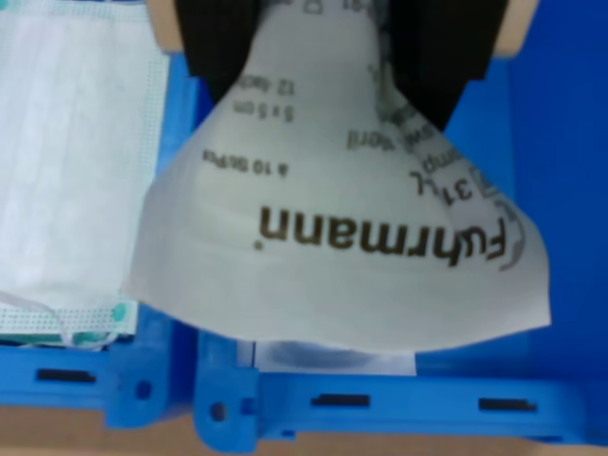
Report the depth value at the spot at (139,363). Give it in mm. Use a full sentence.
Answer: The spot at (139,363) is at a depth of 159 millimeters.
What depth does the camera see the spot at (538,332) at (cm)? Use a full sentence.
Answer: The camera sees the spot at (538,332) at a depth of 26.5 centimeters.
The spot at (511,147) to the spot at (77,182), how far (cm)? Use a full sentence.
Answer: The vector from the spot at (511,147) to the spot at (77,182) has a length of 21.3 centimeters.
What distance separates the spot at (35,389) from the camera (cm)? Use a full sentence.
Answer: Along the camera's viewing axis, the spot at (35,389) is 20.6 centimeters out.
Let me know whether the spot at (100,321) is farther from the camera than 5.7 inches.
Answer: yes
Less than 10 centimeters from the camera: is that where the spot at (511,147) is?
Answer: no
